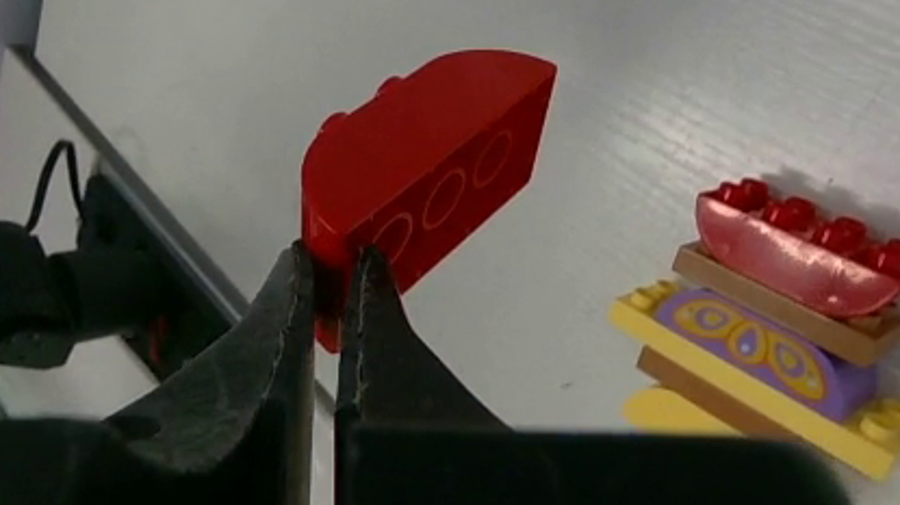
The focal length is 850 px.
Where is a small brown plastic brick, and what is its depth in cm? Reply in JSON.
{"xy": [864, 339], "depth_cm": 24.0}
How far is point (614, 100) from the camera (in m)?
0.32
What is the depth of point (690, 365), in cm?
27.8
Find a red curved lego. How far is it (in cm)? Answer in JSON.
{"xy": [825, 263], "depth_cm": 24.5}
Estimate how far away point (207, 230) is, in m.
0.55
